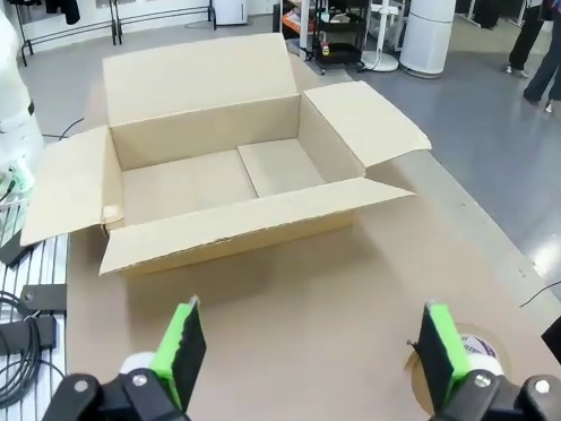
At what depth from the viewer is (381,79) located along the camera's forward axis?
2795 millimetres

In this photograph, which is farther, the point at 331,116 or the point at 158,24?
the point at 158,24

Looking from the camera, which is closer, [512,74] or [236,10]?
[512,74]

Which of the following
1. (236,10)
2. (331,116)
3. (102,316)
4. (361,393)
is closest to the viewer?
(361,393)

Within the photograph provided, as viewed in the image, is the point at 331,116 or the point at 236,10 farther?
the point at 236,10

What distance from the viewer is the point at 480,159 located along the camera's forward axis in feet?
6.86

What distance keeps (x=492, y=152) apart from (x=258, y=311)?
6.896 ft

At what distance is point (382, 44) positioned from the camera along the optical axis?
9.174 ft

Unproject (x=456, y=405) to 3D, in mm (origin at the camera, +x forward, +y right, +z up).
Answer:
(81, 40, -45)

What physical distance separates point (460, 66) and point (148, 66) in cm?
295.0

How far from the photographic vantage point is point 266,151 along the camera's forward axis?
2.437 feet

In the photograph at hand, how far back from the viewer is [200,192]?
2.204 feet

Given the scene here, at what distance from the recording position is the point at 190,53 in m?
0.71

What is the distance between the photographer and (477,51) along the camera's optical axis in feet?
10.39

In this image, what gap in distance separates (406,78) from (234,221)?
2719 millimetres

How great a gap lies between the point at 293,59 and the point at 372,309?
73.9 centimetres

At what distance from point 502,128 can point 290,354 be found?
2.41 m

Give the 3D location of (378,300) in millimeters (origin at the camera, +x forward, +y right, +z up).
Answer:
(508, 125, -115)

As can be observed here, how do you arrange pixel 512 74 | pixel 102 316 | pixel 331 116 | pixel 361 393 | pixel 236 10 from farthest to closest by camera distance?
1. pixel 236 10
2. pixel 512 74
3. pixel 331 116
4. pixel 102 316
5. pixel 361 393

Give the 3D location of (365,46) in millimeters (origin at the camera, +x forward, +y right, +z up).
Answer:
(3031, 678, 1290)

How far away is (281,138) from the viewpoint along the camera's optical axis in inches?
30.34

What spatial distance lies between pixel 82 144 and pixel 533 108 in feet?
9.51

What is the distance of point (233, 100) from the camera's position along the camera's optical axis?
0.70m
